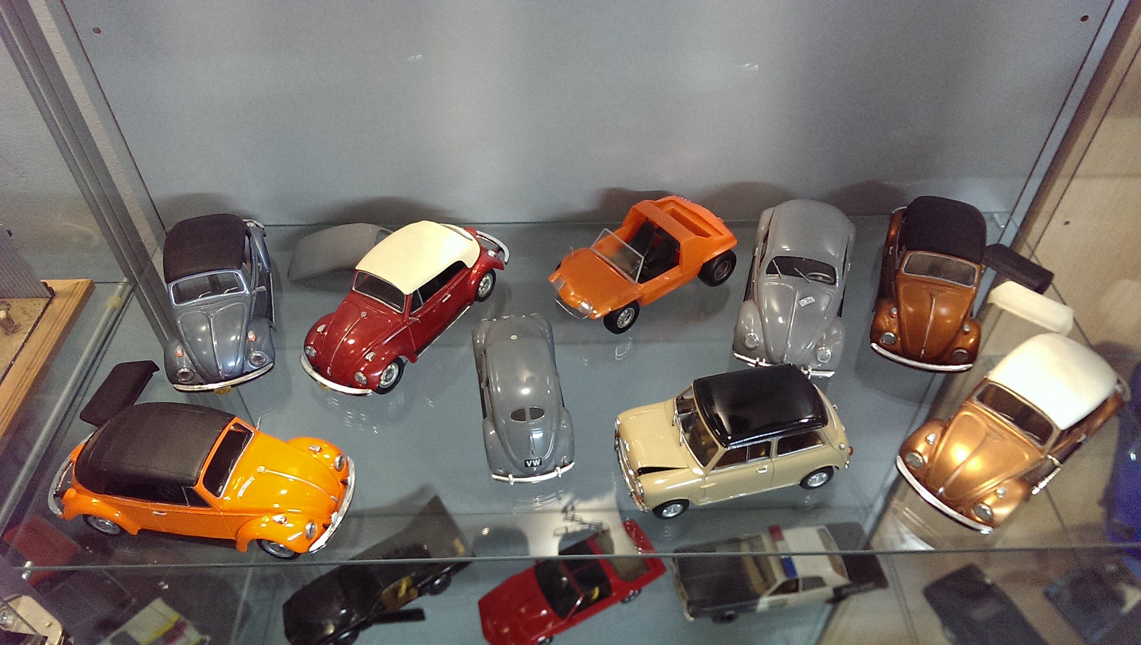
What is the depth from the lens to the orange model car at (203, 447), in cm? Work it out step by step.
Edges: (79, 415), (334, 533)
Physical size across the view ≈ 20.5 cm
Size in the image = √((334 - 79)² + (533 - 415)²) = 281 px
Focal length ≈ 850 px
Distance from the camera = focal length · physical size / size in the image = 850 · 20.5 / 281 = 62.0 cm
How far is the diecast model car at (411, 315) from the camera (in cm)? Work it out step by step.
Edges: (291, 261), (508, 261)
Physical size across the view ≈ 19.2 cm
Size in the image = 508 - 291 = 217 px
Distance from the camera = focal length · physical size / size in the image = 850 · 19.2 / 217 = 75.2 cm
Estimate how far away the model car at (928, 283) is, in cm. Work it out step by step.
Edges: (944, 197), (920, 368)
Physical size across the view ≈ 15.7 cm
Size in the image = √((944 - 920)² + (368 - 197)²) = 173 px
Distance from the camera = focal length · physical size / size in the image = 850 · 15.7 / 173 = 77.1 cm
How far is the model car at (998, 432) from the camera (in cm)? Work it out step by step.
Edges: (927, 502), (1099, 355)
Physical size across the view ≈ 17.5 cm
Size in the image = √((1099 - 927)² + (502 - 355)²) = 226 px
Distance from the camera = focal length · physical size / size in the image = 850 · 17.5 / 226 = 65.8 cm
